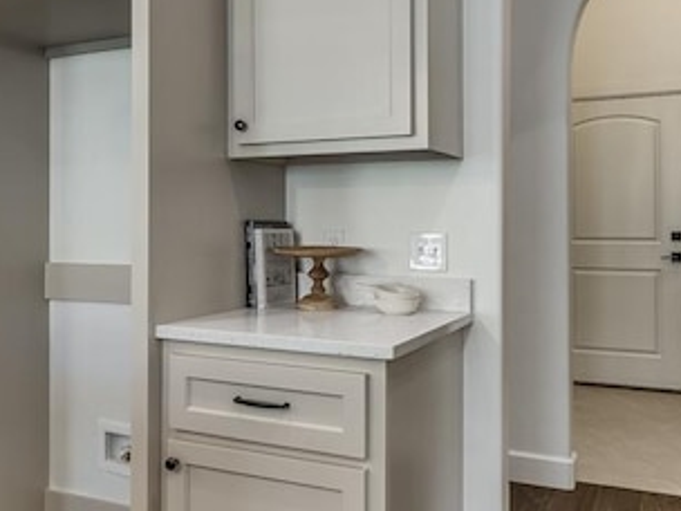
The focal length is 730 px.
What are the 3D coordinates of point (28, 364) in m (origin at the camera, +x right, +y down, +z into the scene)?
(-1.15, 0.40, 2.71)

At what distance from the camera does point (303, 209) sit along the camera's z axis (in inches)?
91.3

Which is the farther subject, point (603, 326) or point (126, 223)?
point (603, 326)

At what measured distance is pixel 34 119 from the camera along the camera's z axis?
267cm

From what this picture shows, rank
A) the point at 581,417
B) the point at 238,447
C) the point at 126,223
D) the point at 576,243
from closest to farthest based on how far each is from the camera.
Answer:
1. the point at 238,447
2. the point at 126,223
3. the point at 581,417
4. the point at 576,243

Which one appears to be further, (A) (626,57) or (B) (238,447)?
(A) (626,57)

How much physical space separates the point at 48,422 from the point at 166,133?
153cm

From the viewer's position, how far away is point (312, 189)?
2.31m

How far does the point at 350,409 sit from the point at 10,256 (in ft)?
5.35

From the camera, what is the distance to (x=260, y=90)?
6.53 ft

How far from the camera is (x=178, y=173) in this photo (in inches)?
72.2

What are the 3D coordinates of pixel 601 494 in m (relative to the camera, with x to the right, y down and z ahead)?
(1.12, 1.02, 3.18)

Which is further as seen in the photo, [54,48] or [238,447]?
[54,48]

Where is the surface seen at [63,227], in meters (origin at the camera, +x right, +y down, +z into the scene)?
(-1.04, -0.11, 2.73)

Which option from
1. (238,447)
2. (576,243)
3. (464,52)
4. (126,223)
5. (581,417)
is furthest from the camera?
(576,243)

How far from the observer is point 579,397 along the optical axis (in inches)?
190

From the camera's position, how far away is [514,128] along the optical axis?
3229 mm

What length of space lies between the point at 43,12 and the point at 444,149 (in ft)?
4.23

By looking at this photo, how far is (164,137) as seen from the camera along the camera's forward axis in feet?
5.83

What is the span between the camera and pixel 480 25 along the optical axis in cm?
207

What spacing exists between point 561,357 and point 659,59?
2670 mm

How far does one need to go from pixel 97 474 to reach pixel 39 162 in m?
1.17

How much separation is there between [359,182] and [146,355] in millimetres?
846
